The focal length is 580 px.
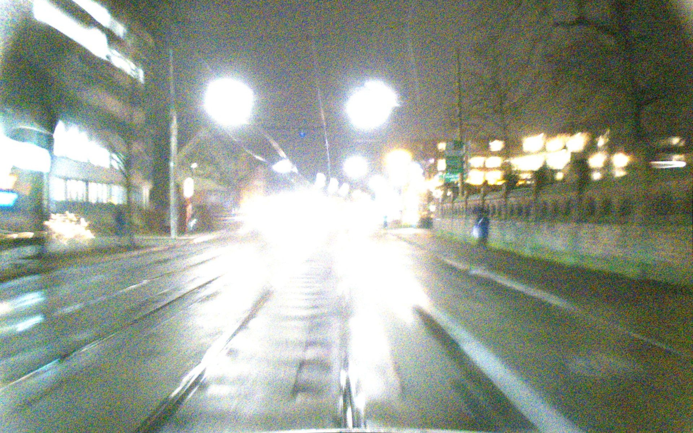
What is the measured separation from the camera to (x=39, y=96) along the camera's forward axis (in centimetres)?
1740

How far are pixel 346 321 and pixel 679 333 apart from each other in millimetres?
4504

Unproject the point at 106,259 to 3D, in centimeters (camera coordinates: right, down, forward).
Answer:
(-887, 161, 2106)

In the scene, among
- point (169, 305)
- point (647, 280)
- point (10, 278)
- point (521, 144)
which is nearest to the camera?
point (169, 305)

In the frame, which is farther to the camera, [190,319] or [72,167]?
[72,167]

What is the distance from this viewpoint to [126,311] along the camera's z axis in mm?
9649

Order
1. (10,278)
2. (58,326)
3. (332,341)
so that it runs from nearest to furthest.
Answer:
(332,341)
(58,326)
(10,278)

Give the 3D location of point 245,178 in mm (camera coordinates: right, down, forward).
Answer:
(-10608, -3259, 57930)

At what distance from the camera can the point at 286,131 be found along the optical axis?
35.2 m

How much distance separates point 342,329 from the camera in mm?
8088

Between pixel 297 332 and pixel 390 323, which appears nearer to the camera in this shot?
pixel 297 332

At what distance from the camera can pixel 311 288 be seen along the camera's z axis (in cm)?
1239

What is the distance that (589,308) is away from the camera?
32.5ft

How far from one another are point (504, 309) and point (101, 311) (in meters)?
6.70

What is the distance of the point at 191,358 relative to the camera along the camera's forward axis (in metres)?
6.30

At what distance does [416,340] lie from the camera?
24.2 feet

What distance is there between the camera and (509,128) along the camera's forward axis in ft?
102

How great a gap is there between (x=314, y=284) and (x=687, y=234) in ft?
25.1

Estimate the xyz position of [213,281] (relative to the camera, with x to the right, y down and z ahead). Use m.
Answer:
(-3.22, 1.53, 13.54)

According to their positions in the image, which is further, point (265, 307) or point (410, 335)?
point (265, 307)

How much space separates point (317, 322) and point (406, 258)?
13407 millimetres

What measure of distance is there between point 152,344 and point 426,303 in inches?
206

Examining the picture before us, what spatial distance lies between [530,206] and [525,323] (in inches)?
502
